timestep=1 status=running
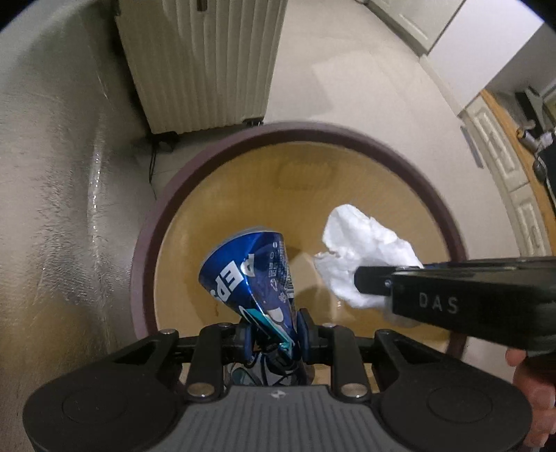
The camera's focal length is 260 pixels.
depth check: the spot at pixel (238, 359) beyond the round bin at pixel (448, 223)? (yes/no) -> no
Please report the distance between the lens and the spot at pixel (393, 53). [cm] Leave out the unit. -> 106
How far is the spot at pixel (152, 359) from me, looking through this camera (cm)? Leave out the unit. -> 7
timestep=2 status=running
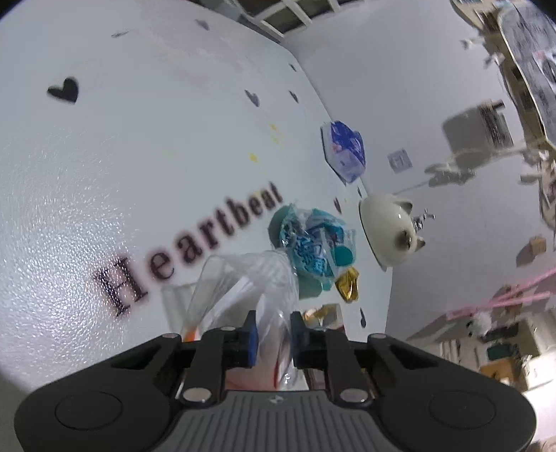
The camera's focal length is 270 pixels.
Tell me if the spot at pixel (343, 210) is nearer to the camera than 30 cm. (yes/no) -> no
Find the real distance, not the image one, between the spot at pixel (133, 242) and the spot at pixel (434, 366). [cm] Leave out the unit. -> 15
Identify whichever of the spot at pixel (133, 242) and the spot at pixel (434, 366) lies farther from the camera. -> spot at pixel (133, 242)
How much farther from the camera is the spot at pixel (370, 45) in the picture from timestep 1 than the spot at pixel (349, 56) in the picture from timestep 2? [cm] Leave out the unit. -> 42
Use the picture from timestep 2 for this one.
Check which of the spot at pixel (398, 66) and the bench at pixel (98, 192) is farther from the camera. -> spot at pixel (398, 66)
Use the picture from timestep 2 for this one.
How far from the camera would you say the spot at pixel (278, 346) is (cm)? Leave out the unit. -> 13
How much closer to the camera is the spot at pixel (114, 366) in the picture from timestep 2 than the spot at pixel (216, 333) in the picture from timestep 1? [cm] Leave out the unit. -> 3
